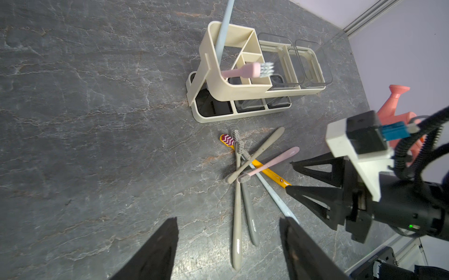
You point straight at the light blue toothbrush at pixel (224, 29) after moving 0.1 inches to the left and 4.4 inches up.
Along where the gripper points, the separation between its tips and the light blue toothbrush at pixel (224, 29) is 6.3 inches.
